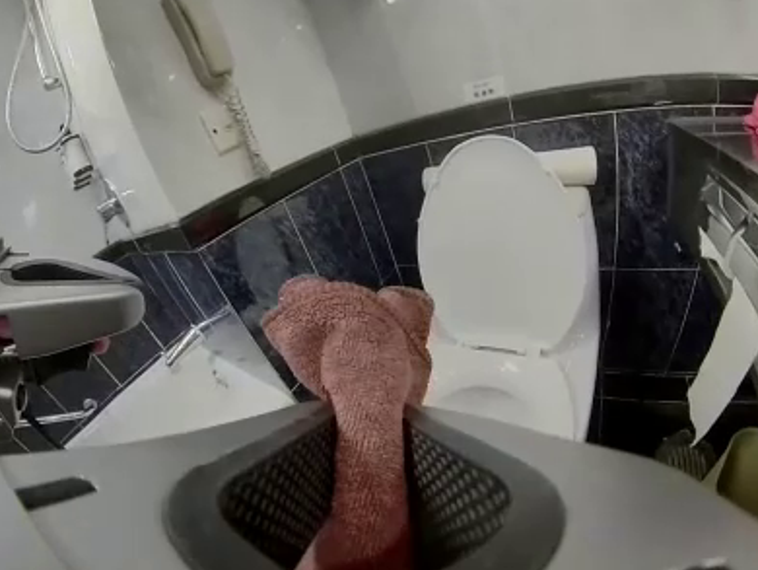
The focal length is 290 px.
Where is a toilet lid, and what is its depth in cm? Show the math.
Pixel: (502, 269)
Edge pixels: (418, 244), (582, 244)
Size in the image = 582 − 418 = 164 px
Actual size ≈ 33.1 cm
Depth = focal length × actual size / size in the image = 290 × 33.1 / 164 = 58.5 cm
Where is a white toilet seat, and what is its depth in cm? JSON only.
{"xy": [519, 390], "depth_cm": 52.9}
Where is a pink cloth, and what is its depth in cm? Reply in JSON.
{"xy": [352, 341], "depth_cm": 10.4}
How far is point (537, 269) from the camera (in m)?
0.530
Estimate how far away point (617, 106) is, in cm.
47.9
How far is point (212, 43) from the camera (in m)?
0.436
